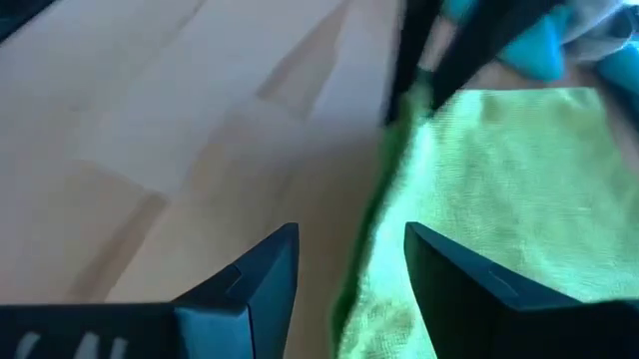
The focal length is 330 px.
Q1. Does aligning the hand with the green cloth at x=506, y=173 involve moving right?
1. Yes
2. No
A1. 1. Yes

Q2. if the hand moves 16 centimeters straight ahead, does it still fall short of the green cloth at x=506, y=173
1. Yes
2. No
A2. 2. No

